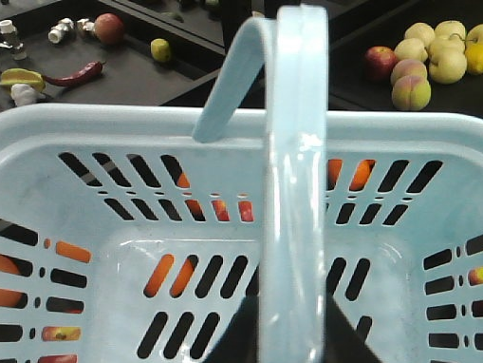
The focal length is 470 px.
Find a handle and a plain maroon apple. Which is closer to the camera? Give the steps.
Handle: at (292, 45), depth ≈ 10.5 cm
Plain maroon apple: at (380, 59), depth ≈ 111.2 cm
Depths: 10.5 < 111.2
Answer: handle
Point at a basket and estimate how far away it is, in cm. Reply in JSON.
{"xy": [118, 233], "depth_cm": 34.0}
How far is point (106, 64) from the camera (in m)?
1.28
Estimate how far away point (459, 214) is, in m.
0.27
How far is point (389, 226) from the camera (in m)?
0.33
